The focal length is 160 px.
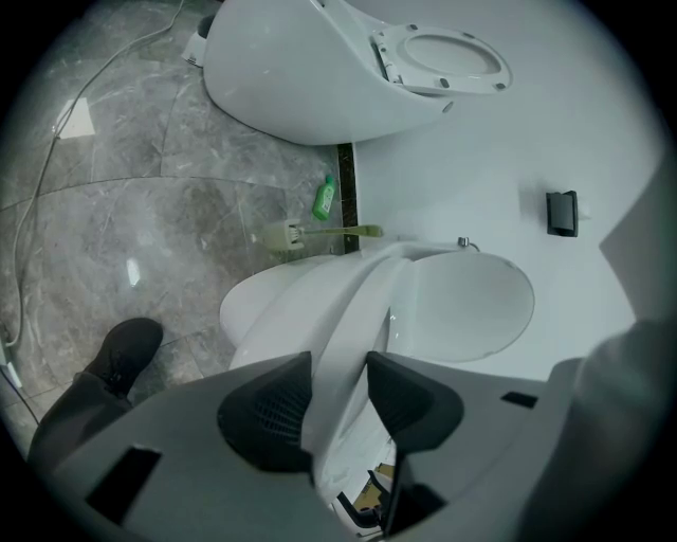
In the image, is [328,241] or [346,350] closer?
[346,350]

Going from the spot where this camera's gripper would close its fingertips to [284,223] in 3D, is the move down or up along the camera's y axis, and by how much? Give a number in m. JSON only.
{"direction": "up", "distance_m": 0.191}

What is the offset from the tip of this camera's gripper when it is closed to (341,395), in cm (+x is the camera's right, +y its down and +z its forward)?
(-0.5, 2.8, -2.1)

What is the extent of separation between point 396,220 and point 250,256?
65.7 centimetres

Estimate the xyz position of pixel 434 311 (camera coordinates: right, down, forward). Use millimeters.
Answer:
(288, 120, 423)

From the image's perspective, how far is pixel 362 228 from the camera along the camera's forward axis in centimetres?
33.3

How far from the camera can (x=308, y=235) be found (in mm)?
672

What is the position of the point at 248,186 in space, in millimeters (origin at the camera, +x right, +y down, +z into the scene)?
(-279, -266, 431)

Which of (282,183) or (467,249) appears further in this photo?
(282,183)

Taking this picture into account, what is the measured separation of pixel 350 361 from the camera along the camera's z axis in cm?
9.9

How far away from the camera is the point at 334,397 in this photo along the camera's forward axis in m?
0.088

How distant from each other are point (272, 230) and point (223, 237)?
145mm

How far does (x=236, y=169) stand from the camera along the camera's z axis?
1.276 ft

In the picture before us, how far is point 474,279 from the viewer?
0.366 metres

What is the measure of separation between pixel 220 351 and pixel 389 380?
526 mm

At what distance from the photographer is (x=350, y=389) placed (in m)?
0.093

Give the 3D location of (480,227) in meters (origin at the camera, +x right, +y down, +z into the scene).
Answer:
(0.615, -0.190, 0.534)

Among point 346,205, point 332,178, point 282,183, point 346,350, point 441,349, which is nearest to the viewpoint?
point 346,350

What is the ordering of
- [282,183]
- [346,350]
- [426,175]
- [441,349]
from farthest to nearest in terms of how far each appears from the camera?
[426,175]
[282,183]
[441,349]
[346,350]

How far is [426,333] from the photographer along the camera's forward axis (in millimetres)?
440

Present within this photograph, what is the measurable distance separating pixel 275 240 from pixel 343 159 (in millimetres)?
680

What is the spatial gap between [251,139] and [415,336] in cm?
83.5

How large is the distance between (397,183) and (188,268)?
0.873 metres

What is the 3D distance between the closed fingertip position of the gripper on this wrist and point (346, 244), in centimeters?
83.0

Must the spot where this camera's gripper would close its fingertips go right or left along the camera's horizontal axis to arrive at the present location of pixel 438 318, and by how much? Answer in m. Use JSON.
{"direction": "right", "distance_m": 0.297}

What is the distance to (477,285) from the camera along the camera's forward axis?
36.6 cm
